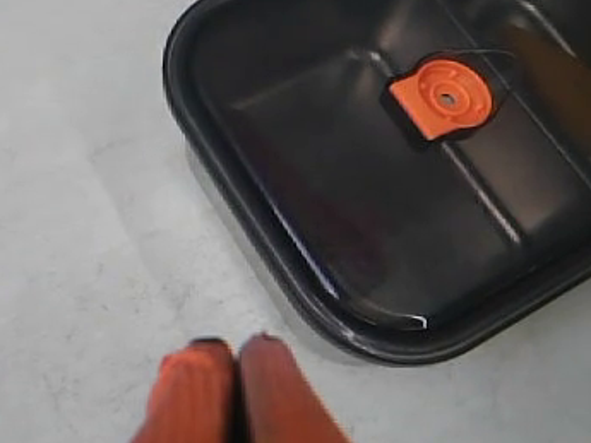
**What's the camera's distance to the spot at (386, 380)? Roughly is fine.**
Around 33cm.

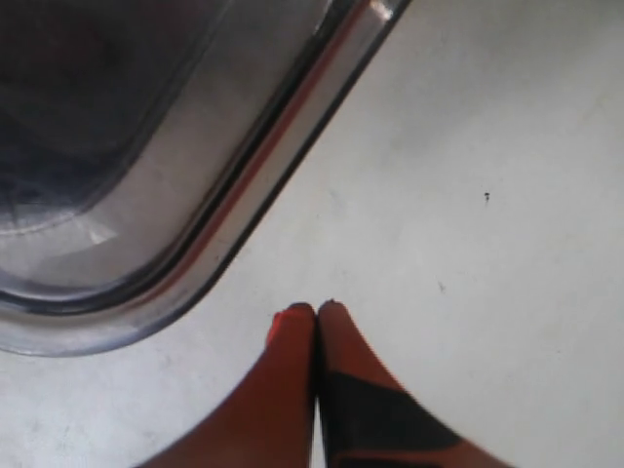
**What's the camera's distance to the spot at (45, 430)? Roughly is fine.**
Around 19cm.

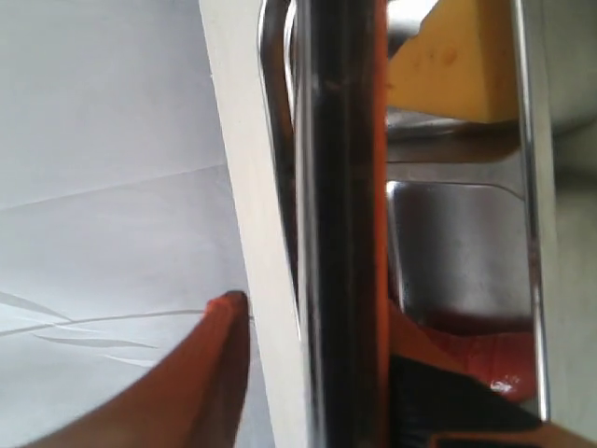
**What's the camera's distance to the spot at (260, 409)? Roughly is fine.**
Around 64cm.

